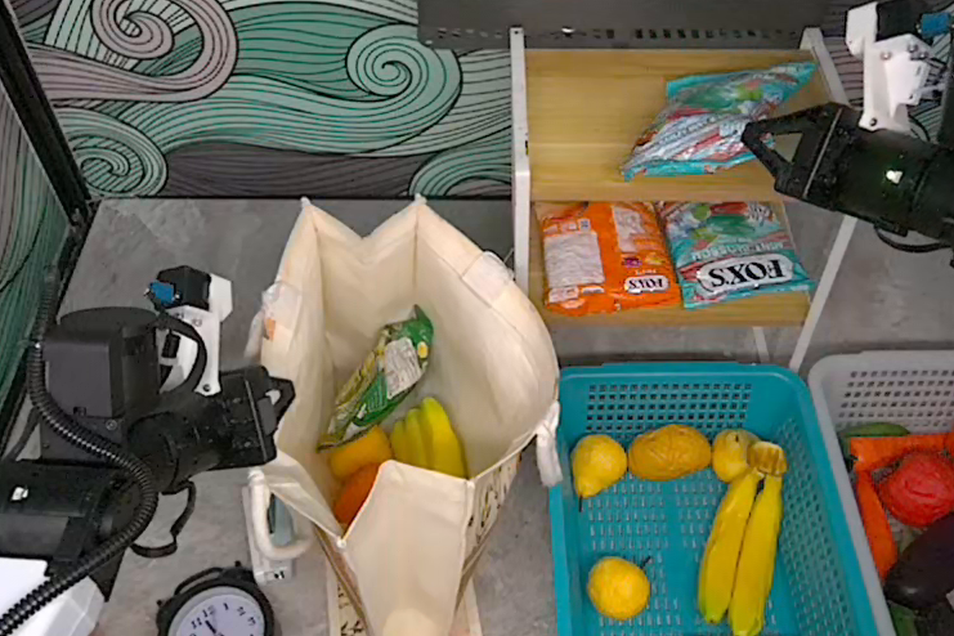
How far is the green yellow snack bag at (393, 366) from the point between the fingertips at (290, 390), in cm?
19.3
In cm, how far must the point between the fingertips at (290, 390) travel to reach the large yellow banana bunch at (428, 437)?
20.8
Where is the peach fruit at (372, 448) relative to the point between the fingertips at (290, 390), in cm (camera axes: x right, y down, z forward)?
4.6, 7.9, 17.8
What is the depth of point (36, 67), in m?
1.116
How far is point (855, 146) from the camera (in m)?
0.608
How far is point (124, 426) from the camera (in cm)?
55.2
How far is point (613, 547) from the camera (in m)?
0.938
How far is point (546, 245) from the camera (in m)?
0.952
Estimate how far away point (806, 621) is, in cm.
85.3
